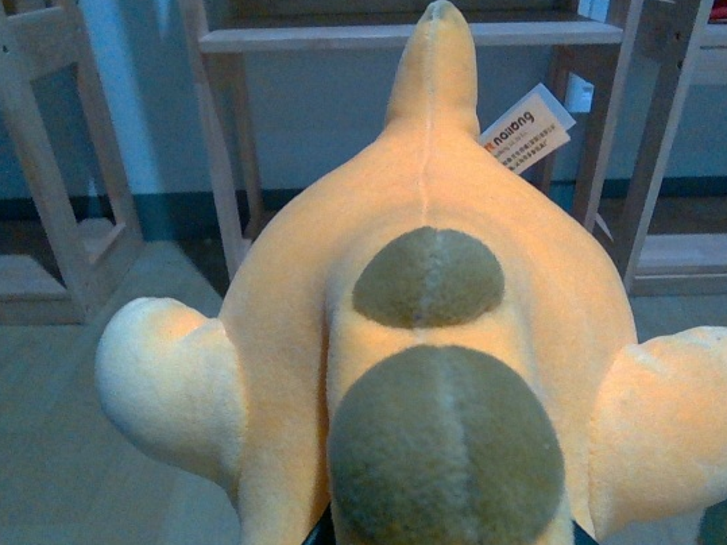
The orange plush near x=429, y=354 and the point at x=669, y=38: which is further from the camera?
The point at x=669, y=38

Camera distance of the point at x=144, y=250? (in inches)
49.3 inches

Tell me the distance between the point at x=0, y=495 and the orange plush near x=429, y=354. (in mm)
881 millimeters

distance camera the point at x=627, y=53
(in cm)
84.0 centimeters

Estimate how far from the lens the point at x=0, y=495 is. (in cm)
73.0 centimeters

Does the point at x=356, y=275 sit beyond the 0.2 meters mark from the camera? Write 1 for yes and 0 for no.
0

